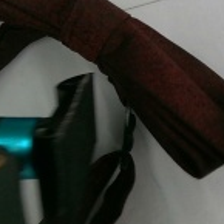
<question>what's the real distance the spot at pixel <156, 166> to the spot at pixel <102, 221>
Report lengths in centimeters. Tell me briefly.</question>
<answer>approx 3 centimetres</answer>
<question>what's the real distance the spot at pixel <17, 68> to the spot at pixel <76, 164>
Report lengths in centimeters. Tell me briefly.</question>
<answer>approx 6 centimetres</answer>
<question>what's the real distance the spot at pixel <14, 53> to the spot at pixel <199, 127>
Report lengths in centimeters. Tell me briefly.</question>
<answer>approx 8 centimetres</answer>
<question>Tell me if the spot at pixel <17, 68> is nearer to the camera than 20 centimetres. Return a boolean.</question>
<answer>true</answer>
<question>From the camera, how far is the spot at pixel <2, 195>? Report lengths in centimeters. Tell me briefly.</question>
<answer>Approximately 6 centimetres.</answer>
